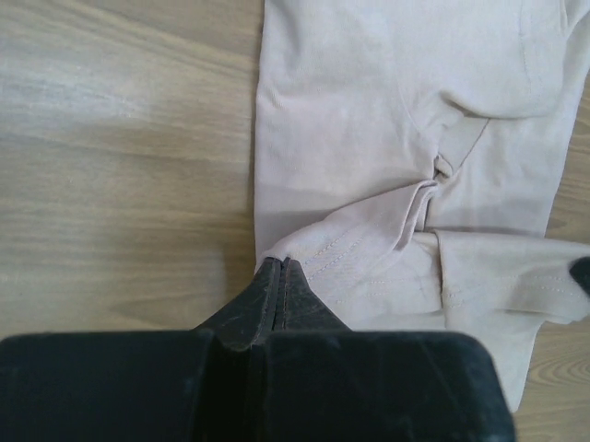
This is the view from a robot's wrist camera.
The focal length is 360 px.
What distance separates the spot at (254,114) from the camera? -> 18.2 centimetres
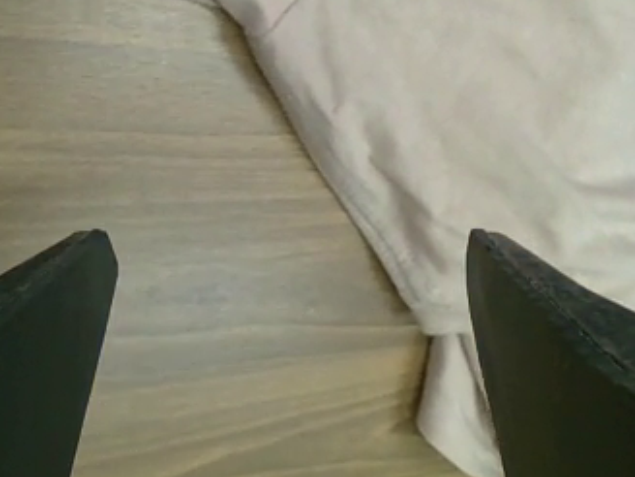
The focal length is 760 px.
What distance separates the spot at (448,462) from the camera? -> 34.9 centimetres
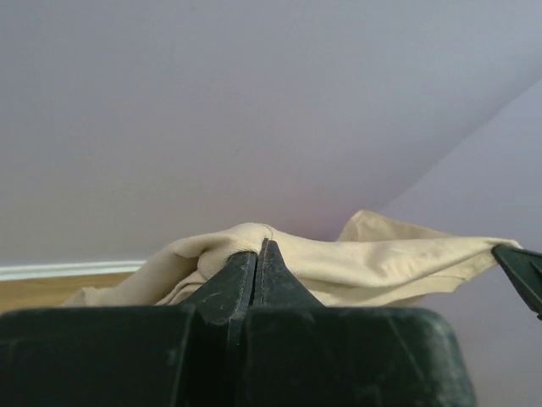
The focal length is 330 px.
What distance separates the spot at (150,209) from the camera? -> 55.1 centimetres
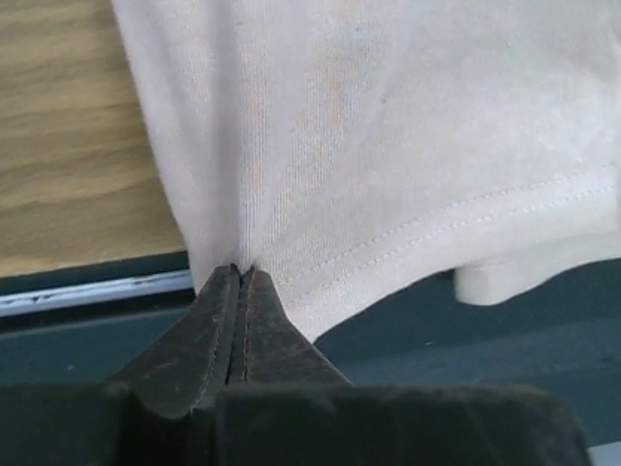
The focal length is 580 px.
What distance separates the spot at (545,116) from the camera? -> 17.1 centimetres
